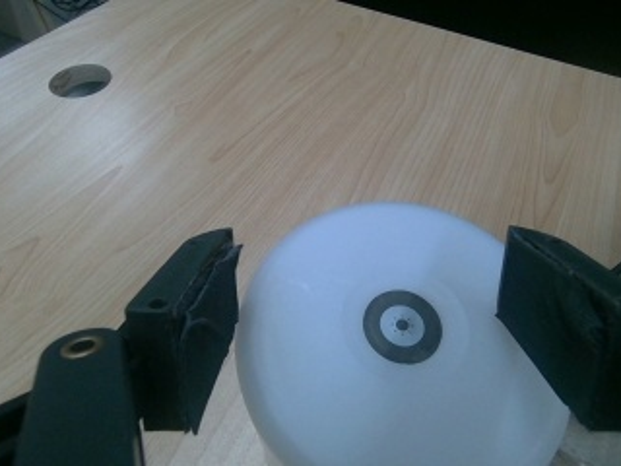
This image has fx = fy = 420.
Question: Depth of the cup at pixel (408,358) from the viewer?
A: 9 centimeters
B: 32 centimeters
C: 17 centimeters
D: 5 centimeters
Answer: A: 9 centimeters

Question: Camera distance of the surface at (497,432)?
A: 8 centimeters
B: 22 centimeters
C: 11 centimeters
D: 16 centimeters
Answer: A: 8 centimeters

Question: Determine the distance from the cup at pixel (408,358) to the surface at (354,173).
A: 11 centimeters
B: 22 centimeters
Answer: B: 22 centimeters

